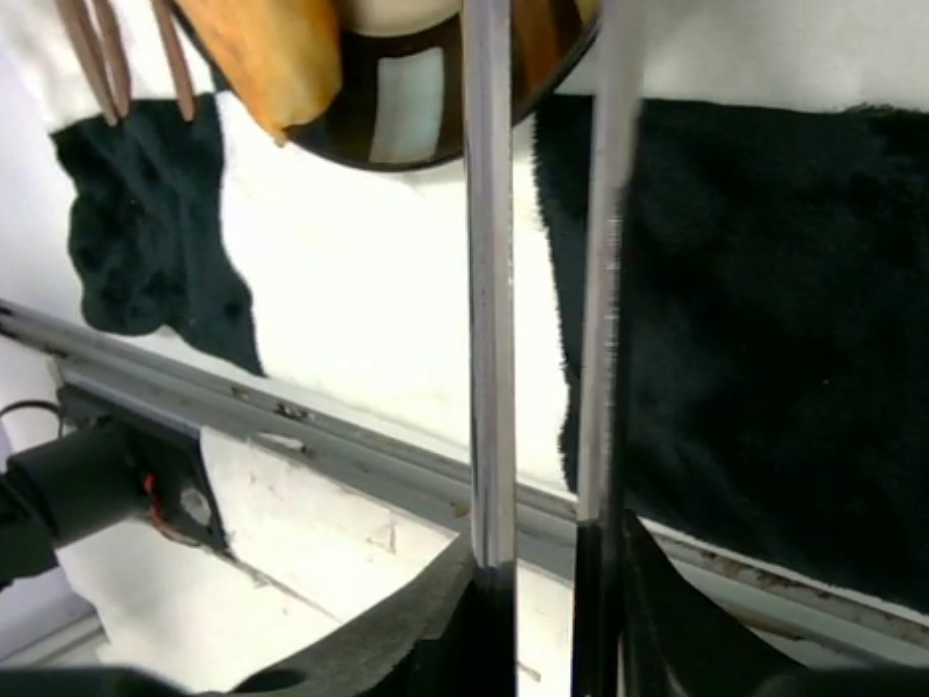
Question: How much reach is still needed along the approach axis to get level with the bread seen at (256,4)?
Answer: 4.5 inches.

Question: sideways move needed to align with the bread seen at (256,4)?
Answer: Left by 2.8 inches.

